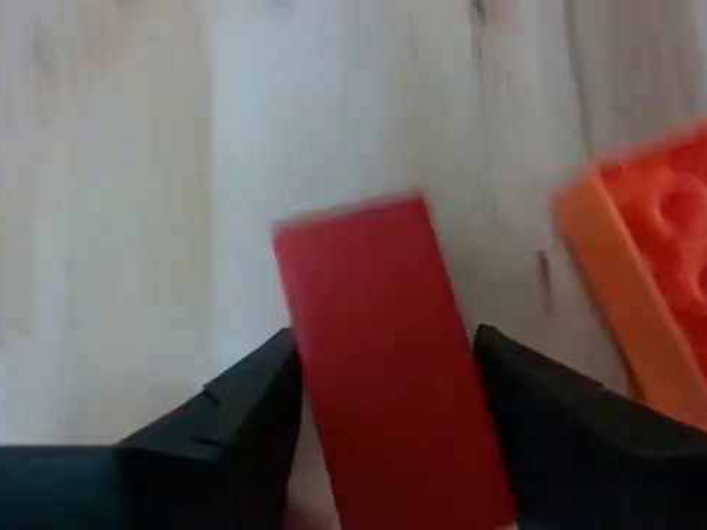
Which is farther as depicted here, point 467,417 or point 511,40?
point 511,40

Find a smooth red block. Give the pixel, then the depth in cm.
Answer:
(380, 354), 8.3 cm

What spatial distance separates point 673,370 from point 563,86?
7.7cm

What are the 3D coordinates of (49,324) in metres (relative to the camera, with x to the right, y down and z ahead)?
(-0.074, 0.014, 0.112)

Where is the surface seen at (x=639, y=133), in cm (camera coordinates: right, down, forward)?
(7.6, -3.5, 12.8)

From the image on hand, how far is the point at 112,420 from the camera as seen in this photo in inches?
4.28

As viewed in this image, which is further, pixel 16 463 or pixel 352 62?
pixel 352 62

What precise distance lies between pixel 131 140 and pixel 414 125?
74 mm

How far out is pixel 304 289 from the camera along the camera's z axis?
0.085 metres

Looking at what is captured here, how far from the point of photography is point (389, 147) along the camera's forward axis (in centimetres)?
12.4

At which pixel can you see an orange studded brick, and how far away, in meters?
(690, 265), 0.099 meters

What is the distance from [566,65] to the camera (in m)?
0.131

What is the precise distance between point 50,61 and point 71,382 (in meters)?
0.086

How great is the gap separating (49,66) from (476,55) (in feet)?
0.378

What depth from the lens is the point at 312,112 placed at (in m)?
0.126

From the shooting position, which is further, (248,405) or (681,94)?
(681,94)

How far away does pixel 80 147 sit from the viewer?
0.121 metres

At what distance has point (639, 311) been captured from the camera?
0.101 meters

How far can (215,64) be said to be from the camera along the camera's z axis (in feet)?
0.417
